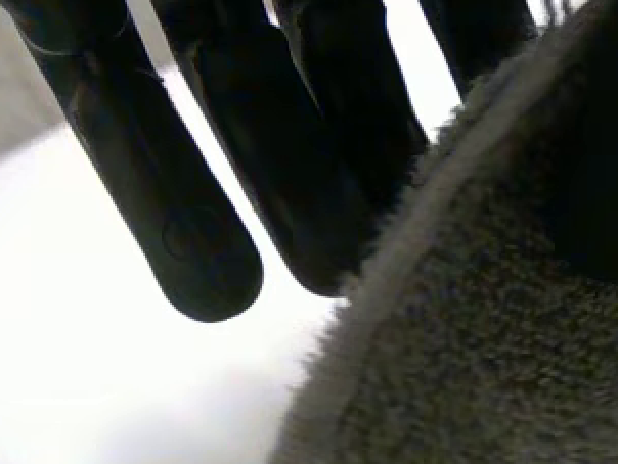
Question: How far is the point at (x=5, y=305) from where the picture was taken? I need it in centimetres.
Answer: 33.4 centimetres

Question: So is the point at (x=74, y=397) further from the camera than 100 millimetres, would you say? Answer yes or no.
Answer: yes

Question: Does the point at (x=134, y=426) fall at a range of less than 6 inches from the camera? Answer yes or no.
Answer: no

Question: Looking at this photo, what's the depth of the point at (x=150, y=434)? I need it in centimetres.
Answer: 21.8 centimetres

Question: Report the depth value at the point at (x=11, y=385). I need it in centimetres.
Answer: 27.1 centimetres

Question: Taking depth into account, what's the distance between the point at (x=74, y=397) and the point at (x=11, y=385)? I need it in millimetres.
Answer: 35 millimetres

